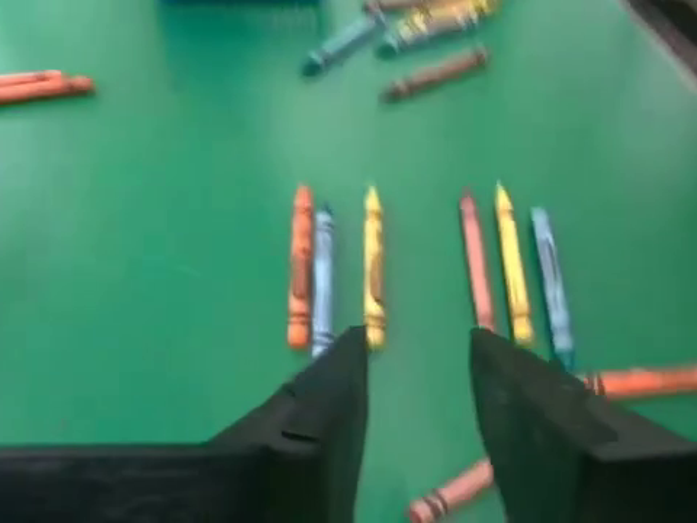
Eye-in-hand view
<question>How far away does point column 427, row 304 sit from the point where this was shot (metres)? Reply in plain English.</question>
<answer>The range from the camera to point column 427, row 304 is 0.219 m.</answer>
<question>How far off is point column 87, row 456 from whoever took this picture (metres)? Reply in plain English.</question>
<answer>From the viewpoint of this photo, point column 87, row 456 is 0.036 m away.</answer>
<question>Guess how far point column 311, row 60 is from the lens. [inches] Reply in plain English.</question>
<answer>In camera coordinates, point column 311, row 60 has a depth of 12.6 in.</answer>
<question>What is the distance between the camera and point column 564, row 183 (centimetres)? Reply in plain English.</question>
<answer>Point column 564, row 183 has a depth from the camera of 26.2 cm.</answer>
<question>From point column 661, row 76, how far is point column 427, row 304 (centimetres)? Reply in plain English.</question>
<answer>A straight line from point column 661, row 76 to point column 427, row 304 would be 26.3 cm long.</answer>
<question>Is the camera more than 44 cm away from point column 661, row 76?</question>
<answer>no</answer>
